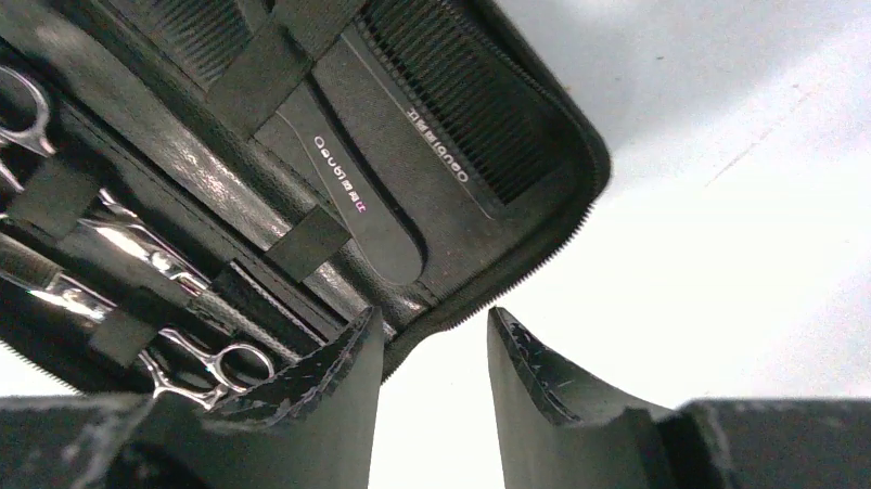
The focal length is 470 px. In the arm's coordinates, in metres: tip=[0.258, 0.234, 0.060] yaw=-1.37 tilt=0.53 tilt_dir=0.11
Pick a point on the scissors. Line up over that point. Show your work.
Scissors: at (18, 265)
Spot straight below the gripper: (430, 274)
Gap right in the picture ≈ -0.154 m
Gap up in the picture ≈ 0.007 m
Picture right, in the arm's axes = (cos(yaw), sin(yaw)) = (cos(-1.37), sin(-1.37)) = (0.199, -0.980)
Picture up, in the arm's axes = (-sin(yaw), cos(yaw)) = (0.980, 0.199)
Move = gap right × picture right + gap up × picture up = -0.154 × (0.199, -0.980) + 0.007 × (0.980, 0.199) = (-0.024, 0.152) m
New position = tip + move = (0.258, 0.234) + (-0.024, 0.152) = (0.234, 0.386) m
Length of the move = √((-0.024)² + 0.152²) = 0.154 m
Lined up before moving (within 0.02 m)? 0.154 ≥ 0.02, so no
